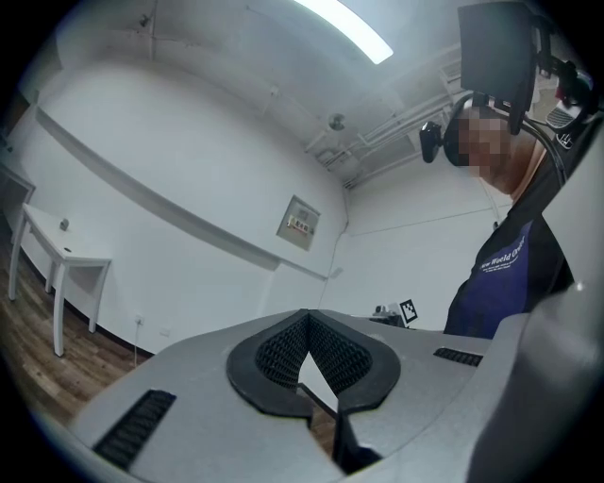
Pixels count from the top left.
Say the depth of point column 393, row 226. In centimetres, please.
151.4 cm
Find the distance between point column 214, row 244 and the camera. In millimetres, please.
1277 mm
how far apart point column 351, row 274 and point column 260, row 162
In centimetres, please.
172.3 cm
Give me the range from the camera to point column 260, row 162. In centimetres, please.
150.1 cm
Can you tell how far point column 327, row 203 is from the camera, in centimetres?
205.1 cm
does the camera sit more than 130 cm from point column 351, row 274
yes
